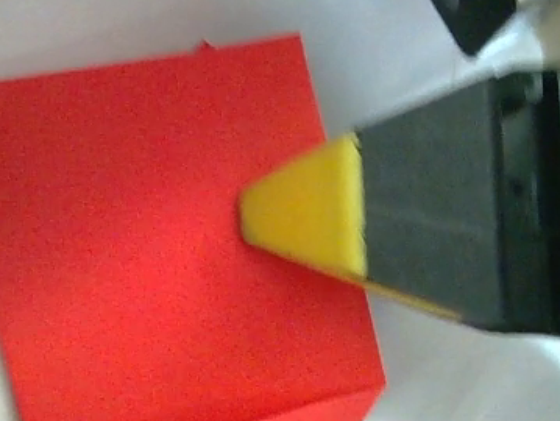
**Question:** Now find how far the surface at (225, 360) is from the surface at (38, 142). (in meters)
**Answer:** 0.076 m

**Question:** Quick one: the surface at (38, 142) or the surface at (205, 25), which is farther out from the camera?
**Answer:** The surface at (205, 25)

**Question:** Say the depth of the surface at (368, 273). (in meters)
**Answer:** 0.145 m

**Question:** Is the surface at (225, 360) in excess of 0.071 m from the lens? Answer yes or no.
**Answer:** Yes

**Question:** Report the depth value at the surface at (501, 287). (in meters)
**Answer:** 0.144 m

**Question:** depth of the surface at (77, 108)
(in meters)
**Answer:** 0.160 m

